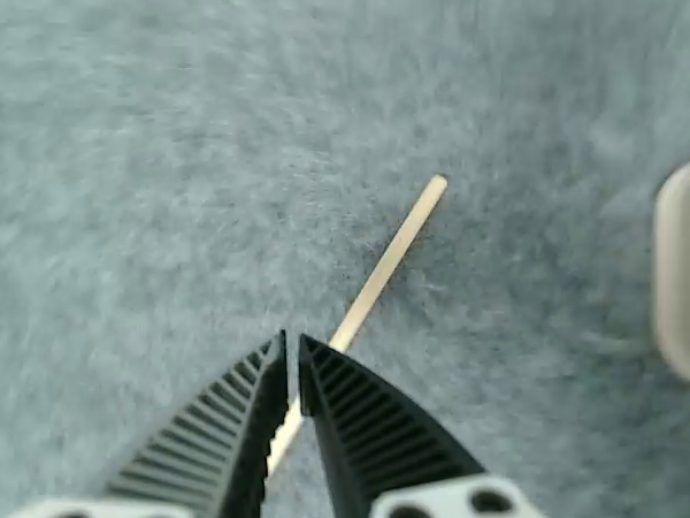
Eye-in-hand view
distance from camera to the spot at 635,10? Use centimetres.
The spot at 635,10 sits about 16.8 centimetres away.

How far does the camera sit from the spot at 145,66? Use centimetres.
About 18.4 centimetres from the camera.

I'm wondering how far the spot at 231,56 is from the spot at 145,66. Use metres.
Somewhere around 0.032 metres.

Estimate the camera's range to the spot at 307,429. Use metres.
It's roughly 0.174 metres from the lens.

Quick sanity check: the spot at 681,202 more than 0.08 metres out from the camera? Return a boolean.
True

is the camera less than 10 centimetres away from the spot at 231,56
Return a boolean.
False

